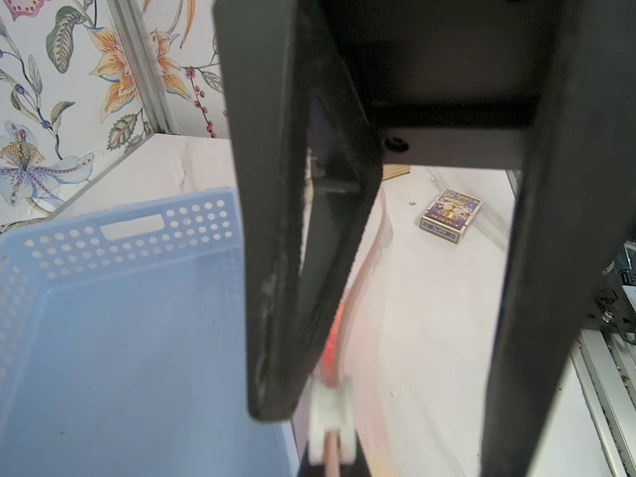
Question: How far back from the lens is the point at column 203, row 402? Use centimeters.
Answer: Close to 32.0 cm.

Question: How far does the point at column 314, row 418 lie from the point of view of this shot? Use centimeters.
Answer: 8.7 cm or so.

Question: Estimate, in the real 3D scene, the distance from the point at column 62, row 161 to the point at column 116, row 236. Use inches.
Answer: Somewhere around 11.9 in.

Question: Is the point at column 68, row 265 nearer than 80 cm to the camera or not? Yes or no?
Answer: Yes

